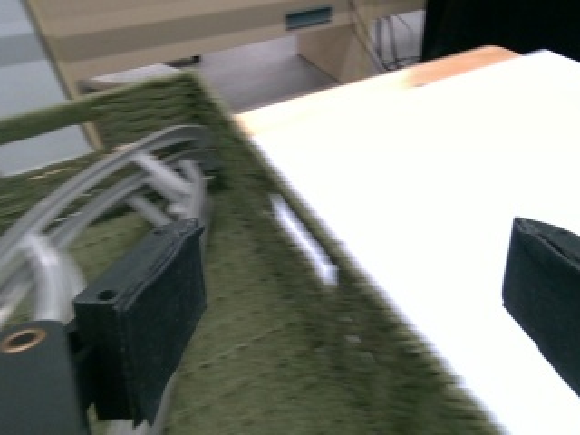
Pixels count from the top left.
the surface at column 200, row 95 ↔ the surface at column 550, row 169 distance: 14.4 inches.
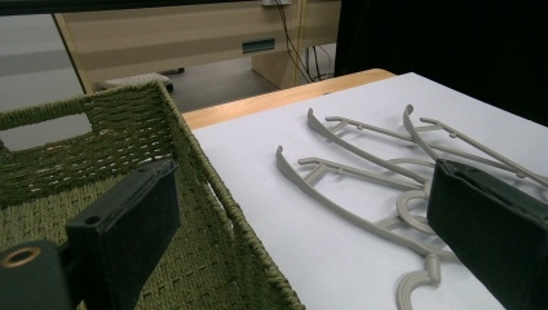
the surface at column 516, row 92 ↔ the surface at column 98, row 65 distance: 62.3 inches.
